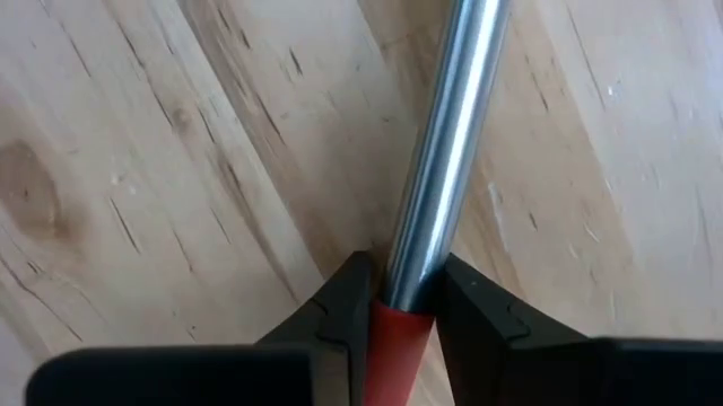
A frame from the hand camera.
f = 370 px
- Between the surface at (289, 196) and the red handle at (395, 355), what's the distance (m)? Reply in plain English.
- Somewhere around 0.044 metres.
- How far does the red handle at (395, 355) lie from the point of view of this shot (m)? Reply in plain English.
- About 0.082 metres from the camera.
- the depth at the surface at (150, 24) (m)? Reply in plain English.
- Roughly 0.077 metres.
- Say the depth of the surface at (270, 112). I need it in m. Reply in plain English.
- I'd say 0.082 metres.
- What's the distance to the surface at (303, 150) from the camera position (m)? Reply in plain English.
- The depth is 0.085 metres.
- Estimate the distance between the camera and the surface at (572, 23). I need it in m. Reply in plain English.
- Roughly 0.078 metres from the viewpoint.
